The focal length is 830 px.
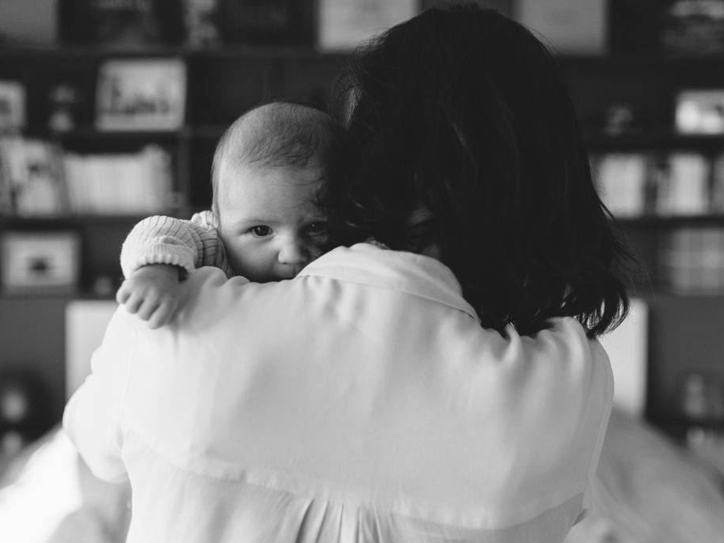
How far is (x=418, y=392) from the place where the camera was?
666mm

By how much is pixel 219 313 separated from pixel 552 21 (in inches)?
130

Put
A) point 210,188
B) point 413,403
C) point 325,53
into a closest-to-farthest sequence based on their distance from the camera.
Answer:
point 413,403 < point 210,188 < point 325,53

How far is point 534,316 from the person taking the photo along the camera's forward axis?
0.84m

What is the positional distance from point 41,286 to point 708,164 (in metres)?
2.95

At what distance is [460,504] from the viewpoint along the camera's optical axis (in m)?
0.68

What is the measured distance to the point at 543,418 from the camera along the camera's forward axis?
2.24 ft

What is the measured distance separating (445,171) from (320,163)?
0.24 m

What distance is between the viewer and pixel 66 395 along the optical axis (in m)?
3.70

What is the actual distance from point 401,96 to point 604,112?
3.14m

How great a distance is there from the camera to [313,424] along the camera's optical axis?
659mm

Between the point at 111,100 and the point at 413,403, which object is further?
the point at 111,100

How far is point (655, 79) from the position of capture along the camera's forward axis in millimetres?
3835

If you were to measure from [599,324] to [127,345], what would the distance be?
485 mm

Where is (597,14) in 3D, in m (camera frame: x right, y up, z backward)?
(1.03, 1.12, -3.65)

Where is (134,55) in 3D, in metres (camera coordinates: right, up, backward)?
(-0.98, 0.93, -3.58)

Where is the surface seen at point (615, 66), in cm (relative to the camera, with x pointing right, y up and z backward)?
(115, 93, -381)

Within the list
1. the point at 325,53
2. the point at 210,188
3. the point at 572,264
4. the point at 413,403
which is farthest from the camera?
the point at 325,53

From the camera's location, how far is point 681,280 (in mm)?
3729

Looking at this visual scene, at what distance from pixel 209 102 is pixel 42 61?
760 millimetres

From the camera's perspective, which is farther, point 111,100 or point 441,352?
point 111,100

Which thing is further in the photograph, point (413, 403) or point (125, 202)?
point (125, 202)

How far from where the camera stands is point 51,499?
7.75 ft
